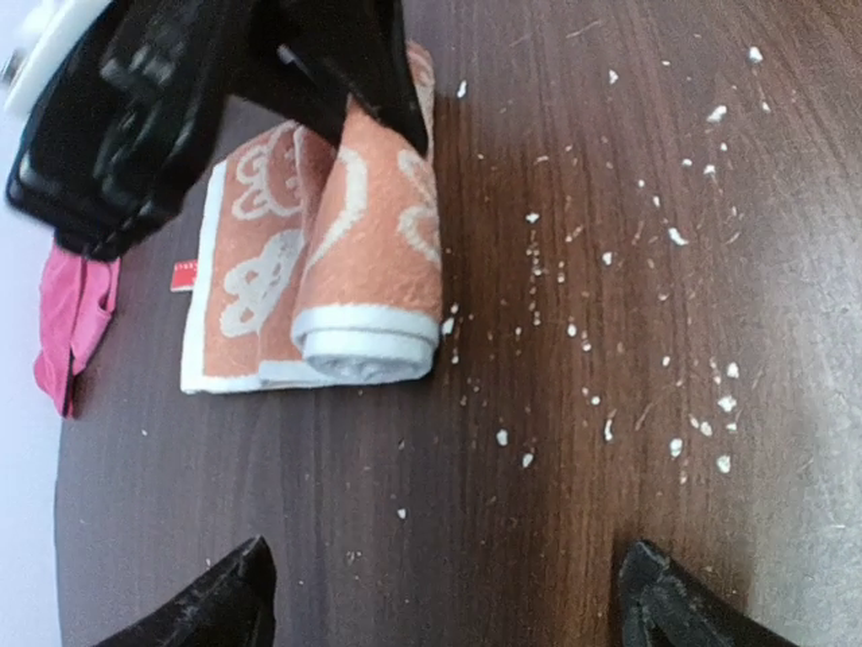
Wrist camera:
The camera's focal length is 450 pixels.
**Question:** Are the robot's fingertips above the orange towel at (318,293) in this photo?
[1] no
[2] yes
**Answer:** 1

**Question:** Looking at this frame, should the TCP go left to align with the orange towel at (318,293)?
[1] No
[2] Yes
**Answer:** 2

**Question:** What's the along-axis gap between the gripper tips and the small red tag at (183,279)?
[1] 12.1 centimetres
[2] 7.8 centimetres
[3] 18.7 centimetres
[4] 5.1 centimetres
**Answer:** 3

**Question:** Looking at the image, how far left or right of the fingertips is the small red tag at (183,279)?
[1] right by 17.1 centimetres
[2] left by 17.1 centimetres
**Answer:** 2

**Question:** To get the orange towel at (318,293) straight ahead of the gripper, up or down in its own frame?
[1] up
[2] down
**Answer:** 1

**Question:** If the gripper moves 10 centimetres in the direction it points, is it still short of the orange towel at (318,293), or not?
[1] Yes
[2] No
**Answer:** 2

